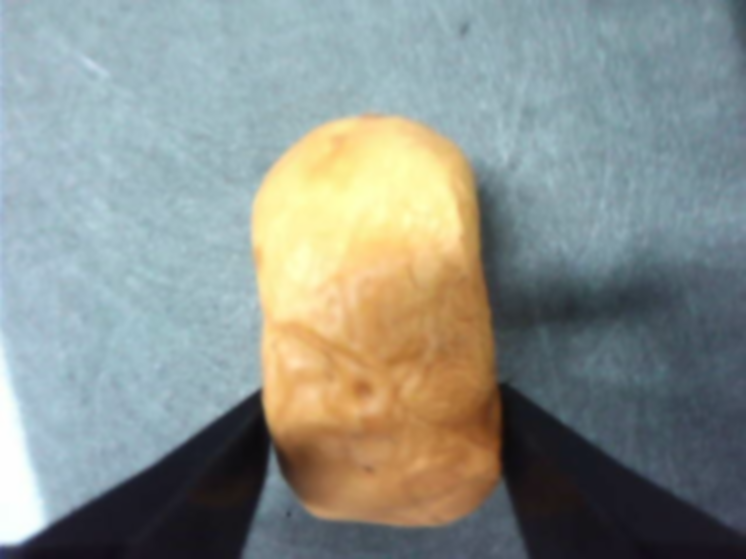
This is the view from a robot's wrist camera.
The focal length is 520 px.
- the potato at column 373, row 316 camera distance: 9 cm
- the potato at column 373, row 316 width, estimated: 4 cm
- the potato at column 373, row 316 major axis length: 8 cm
